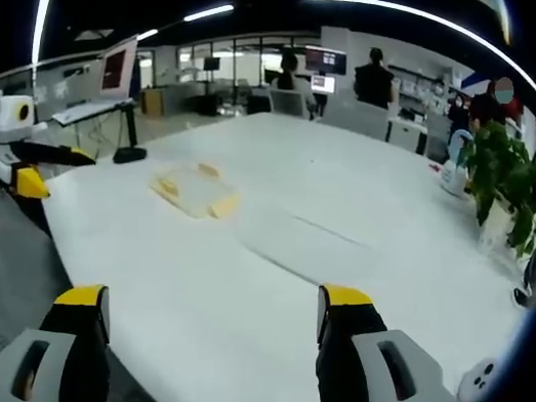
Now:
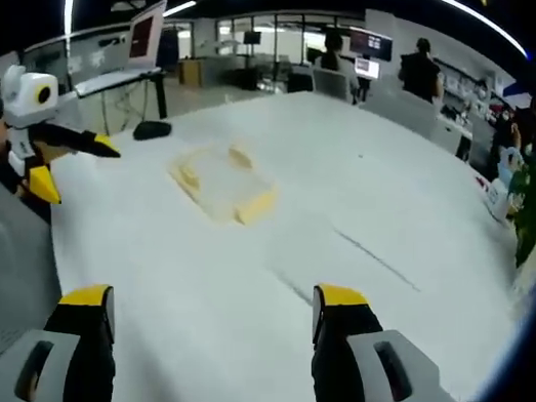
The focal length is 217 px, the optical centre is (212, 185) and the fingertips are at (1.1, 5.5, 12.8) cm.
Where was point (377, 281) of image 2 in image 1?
[339, 251]
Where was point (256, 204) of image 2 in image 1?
[226, 203]
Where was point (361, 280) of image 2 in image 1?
[324, 252]
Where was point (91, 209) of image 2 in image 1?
[81, 223]
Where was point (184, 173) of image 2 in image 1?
[165, 184]
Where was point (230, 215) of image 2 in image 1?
[205, 213]
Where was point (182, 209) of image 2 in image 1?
[163, 213]
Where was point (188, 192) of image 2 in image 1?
[167, 199]
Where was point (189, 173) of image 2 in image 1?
[168, 184]
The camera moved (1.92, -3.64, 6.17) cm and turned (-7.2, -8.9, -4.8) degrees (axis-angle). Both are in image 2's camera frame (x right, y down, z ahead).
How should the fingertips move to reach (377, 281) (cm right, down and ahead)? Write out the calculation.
Match in image 1: (339, 251)
Lens distortion: too large to triangulate
Estimated depth ≈ 17.8 cm
Right of the camera ≈ 19.0 cm
Down from the camera ≈ 11.0 cm
Offset = (right, down, depth) - fingertips = (19.0, 11.0, 17.8) - (1.1, 5.5, 12.8) = (17.9, 5.5, 5.0) cm
Between the fingers? no
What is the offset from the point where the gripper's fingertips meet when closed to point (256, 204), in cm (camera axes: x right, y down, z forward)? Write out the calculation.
Match in image 1: (226, 203)
Lens distortion: small
Corrected for the turn = (226, 203) rotated by (7.2, 8.9, 4.8) degrees = (260, 178)
Shift in y = 178 - 204 = -26 px
Pixels from centre = 178 - 185 = -7 px
Depth = (focal length * move down - pixels from centre * move ahead) / shift = (217 * (-3.64) - (-7) * 6.17) / (-26) = (-789.88 - (-43.19)) / (-26) = -746.69 / (-26) = 28.7 cm
Right of the camera = (x - centre x) * depth / focal length = (256 - 212) * 28.7 / 217 = 5.8 cm
Down from the camera = (y - centre y) * depth / focal length = (204 - 185) * 28.7 / 217 = 2.5 cm
Offset = (right, down, depth) - fingertips = (5.8, 2.5, 28.7) - (1.1, 5.5, 12.8) = (4.7, -3.0, 15.9) cm
Between the fingers? no
